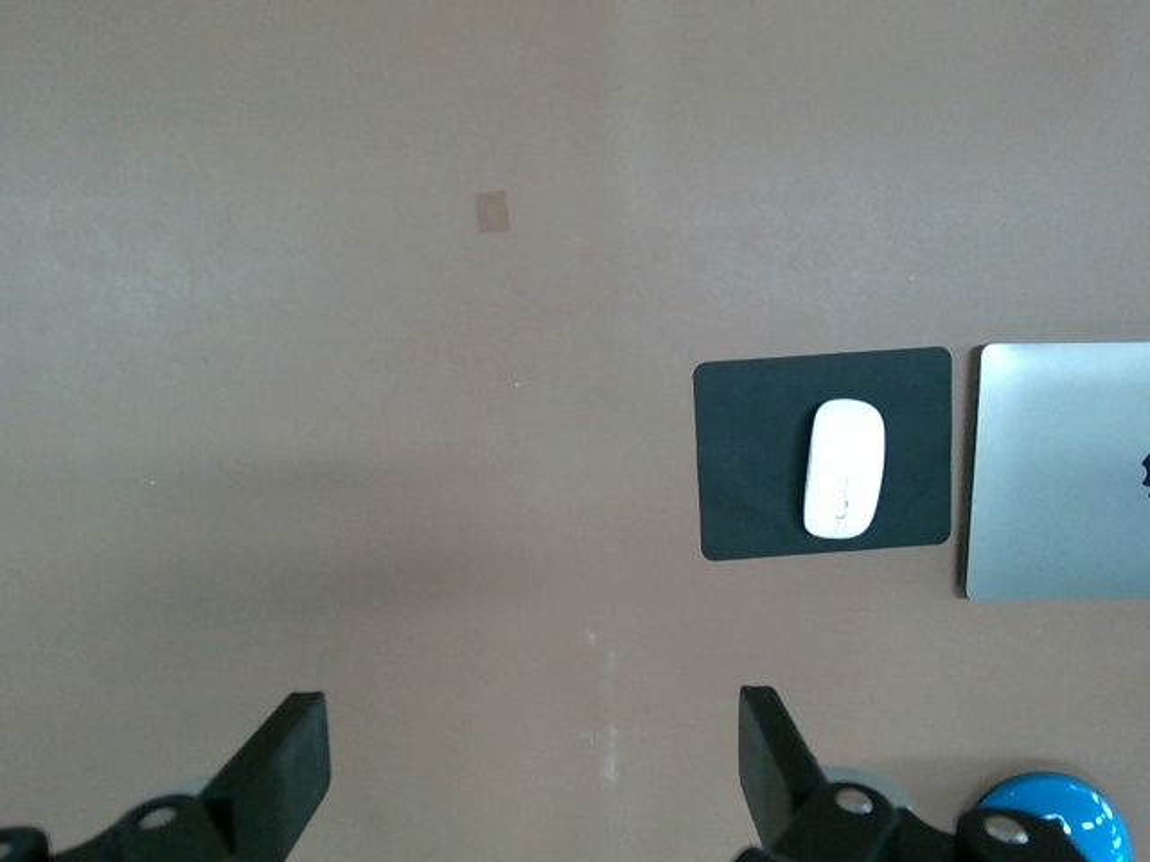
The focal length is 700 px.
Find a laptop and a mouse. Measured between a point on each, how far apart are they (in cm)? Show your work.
Laptop: at (1061, 485), depth ≈ 56.8 cm
Mouse: at (849, 435), depth ≈ 55.0 cm
Difference across the image ≈ 18.7 cm
Depth difference = 56.8 − 55.0 = 1.8 cm
Straight-line distance = √(difference across the image² + depth difference²) = √(18.7² + 1.8²) = 18.8 cm
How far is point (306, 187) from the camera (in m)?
0.527
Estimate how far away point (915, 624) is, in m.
0.587
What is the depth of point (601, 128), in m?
0.524
